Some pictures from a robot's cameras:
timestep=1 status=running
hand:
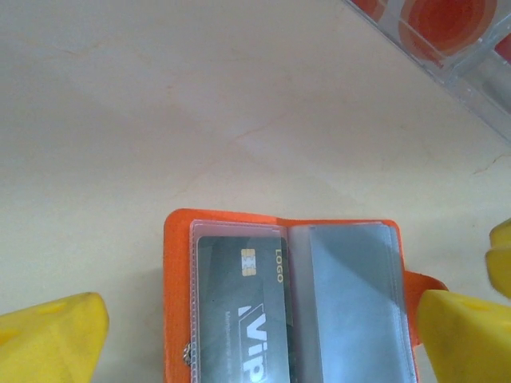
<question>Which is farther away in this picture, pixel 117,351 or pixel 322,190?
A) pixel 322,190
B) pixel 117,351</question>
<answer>A)</answer>
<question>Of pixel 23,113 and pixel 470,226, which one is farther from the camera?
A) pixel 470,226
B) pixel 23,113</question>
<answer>A)</answer>
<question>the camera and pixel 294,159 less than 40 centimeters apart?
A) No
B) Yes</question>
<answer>B)</answer>
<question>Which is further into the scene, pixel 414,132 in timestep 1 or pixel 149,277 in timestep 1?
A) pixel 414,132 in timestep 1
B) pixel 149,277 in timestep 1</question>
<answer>A)</answer>
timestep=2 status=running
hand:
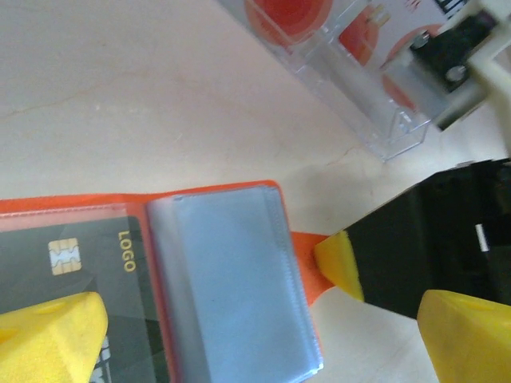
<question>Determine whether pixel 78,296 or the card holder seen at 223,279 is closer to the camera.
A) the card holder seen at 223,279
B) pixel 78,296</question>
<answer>B)</answer>
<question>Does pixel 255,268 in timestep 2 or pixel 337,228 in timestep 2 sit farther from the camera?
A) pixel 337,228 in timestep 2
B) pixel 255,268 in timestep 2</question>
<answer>A)</answer>
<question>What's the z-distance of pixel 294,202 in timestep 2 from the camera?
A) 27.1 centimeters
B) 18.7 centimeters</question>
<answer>B)</answer>
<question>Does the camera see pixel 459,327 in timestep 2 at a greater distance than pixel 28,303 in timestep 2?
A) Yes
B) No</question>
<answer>B)</answer>
